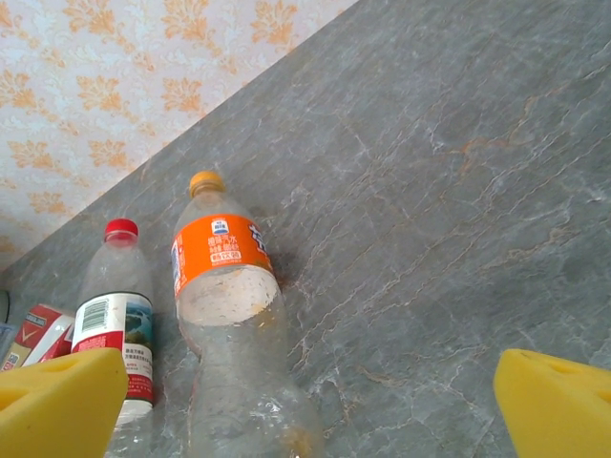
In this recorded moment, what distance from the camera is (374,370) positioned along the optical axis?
0.220m

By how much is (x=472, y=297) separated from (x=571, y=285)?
4.7 cm

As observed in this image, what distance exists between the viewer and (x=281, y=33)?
1.407 ft

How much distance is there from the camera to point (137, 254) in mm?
363

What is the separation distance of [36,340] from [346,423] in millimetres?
289

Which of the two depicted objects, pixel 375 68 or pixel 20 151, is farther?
pixel 20 151

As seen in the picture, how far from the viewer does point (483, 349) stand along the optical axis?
19.4 centimetres

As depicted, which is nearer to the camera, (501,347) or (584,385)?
(584,385)

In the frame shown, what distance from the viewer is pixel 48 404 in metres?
0.068

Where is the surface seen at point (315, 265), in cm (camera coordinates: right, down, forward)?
(0.5, 3.0, 27.8)

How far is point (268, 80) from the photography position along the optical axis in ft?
1.438

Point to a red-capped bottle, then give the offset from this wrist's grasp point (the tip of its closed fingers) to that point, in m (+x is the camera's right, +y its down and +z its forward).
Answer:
(119, 316), offset (-0.157, 0.039, 0.212)

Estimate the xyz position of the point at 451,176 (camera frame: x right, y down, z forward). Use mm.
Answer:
(95, -33, 250)

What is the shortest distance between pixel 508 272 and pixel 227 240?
0.172 metres

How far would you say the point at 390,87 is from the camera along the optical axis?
320 mm

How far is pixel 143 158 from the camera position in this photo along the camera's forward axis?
20.77 inches

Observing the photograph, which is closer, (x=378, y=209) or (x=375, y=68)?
(x=378, y=209)

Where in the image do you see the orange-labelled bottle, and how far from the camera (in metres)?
(224,277), 0.231 metres

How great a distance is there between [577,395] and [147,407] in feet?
0.970
